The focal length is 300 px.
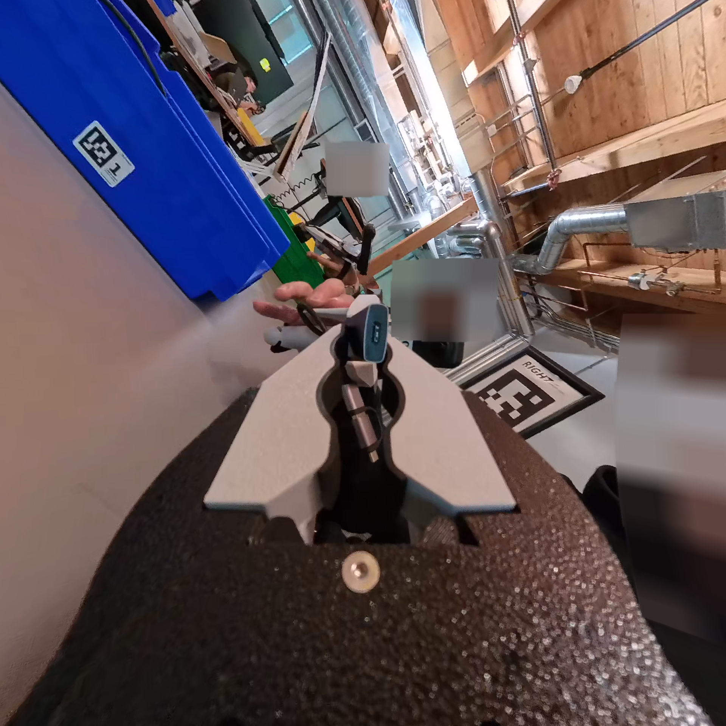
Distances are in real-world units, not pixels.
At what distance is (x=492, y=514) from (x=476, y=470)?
1.0 cm

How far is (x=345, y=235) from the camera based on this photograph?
469.0 centimetres

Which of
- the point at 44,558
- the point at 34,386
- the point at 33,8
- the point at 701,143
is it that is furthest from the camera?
the point at 701,143

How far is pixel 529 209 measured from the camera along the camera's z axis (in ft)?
12.969

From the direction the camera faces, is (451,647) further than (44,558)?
No

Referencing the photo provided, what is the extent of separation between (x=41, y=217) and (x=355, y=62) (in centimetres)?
658.1

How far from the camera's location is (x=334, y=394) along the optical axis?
0.339 ft

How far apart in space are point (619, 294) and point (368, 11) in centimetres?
542.8

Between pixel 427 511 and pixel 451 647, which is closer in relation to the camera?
pixel 451 647

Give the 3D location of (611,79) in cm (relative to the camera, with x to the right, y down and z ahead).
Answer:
(196.5, -223.7, 240.4)

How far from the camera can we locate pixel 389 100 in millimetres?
4824

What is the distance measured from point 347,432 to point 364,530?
0.145 m

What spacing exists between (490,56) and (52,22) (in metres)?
4.031

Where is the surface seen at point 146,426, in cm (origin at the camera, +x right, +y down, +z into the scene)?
(-13.6, 4.0, 19.1)

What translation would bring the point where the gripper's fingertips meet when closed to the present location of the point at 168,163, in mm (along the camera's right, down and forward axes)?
(-171, -161, 115)

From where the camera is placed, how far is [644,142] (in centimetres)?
210.6

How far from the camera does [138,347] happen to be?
0.221 meters

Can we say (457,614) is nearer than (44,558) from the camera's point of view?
Yes

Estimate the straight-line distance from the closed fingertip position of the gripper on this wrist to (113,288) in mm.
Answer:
209

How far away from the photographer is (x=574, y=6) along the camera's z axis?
7.829 ft

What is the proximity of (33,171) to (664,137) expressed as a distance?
3.080 m

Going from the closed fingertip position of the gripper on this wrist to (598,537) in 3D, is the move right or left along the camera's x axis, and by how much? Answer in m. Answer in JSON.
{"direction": "right", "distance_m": 0.045}

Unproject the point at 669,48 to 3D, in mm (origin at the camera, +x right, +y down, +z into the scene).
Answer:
(2023, -2075, 2008)

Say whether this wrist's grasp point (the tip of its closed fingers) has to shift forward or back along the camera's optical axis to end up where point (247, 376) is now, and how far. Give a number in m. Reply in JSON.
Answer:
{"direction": "forward", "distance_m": 0.195}

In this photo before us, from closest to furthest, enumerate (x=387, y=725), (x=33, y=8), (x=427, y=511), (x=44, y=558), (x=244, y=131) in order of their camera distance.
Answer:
(x=387, y=725)
(x=427, y=511)
(x=44, y=558)
(x=33, y=8)
(x=244, y=131)

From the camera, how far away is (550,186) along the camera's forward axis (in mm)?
2716

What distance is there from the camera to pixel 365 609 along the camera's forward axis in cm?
4.6
